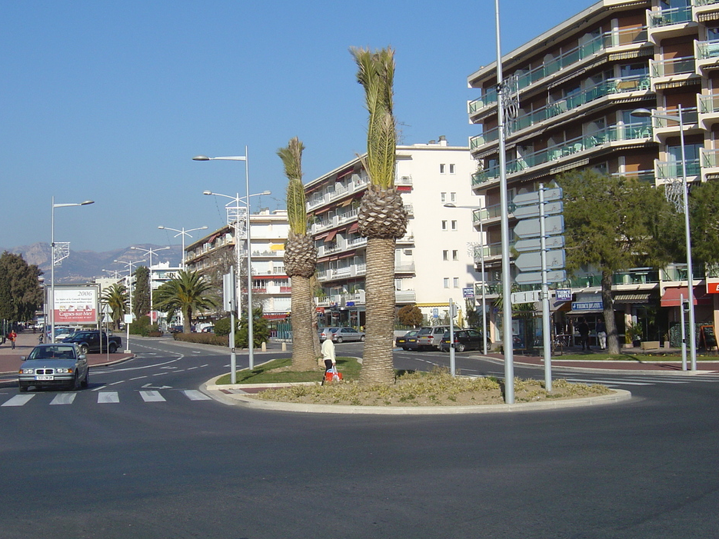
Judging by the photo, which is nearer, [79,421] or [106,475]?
[106,475]

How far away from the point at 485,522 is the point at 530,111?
56543 millimetres

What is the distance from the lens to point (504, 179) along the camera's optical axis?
17.8 m

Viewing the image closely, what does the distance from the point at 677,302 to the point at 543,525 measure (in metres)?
42.7

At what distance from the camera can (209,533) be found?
7101mm

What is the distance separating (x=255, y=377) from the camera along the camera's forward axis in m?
26.9

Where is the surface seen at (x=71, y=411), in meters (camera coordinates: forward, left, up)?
(18.72, 6.46, -3.18)

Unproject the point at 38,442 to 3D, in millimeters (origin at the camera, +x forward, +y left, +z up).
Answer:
(13362, 5138, -2765)

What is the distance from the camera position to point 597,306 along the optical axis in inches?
1929

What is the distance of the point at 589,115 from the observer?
53.7 m

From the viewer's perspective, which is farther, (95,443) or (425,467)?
(95,443)

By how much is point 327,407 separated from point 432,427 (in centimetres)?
372

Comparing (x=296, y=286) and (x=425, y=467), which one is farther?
(x=296, y=286)

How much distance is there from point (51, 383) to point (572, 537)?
20.7 m

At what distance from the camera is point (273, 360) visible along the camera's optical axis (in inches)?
1544

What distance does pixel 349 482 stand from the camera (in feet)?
30.2

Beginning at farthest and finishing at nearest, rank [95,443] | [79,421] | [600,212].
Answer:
1. [600,212]
2. [79,421]
3. [95,443]

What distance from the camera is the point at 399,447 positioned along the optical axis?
11802mm

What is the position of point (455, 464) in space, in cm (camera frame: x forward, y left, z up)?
(1031, -116, -236)

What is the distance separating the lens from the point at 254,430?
14.2 meters

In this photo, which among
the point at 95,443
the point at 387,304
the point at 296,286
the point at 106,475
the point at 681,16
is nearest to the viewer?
the point at 106,475

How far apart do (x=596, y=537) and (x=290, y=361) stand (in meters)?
28.9

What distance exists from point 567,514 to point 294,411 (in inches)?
414
